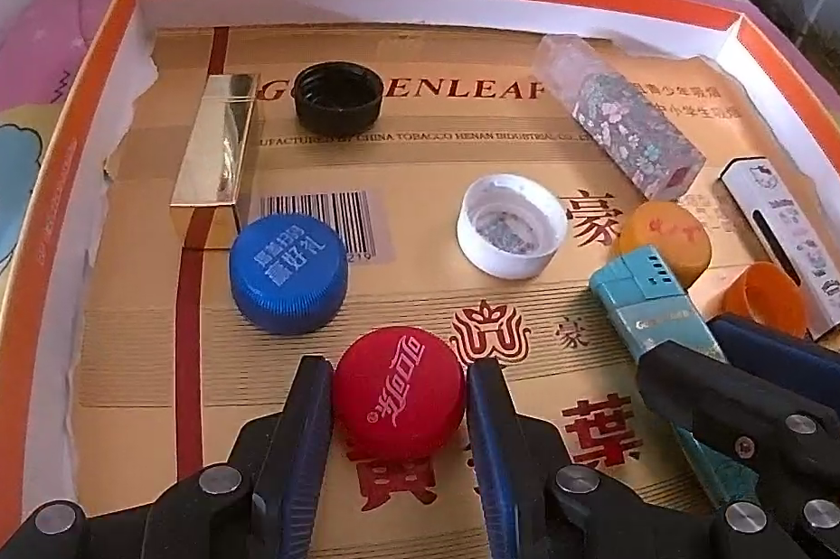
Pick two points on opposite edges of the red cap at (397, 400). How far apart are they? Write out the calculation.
Physical span: about 3.0 cm
Endpoints: (397, 326), (397, 460)
Span in pixels = 460 - 326 = 134 px
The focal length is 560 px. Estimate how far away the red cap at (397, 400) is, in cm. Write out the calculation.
Depth = focal length * physical span / span in pixels = 560 * 3.0 / 134 = 12.5 cm
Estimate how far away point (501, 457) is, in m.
0.087
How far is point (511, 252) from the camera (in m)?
0.156
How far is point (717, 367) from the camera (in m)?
0.112
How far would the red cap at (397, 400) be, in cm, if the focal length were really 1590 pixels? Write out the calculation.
Depth = focal length * physical span / span in pixels = 1590 * 3.0 / 134 = 35.6 cm
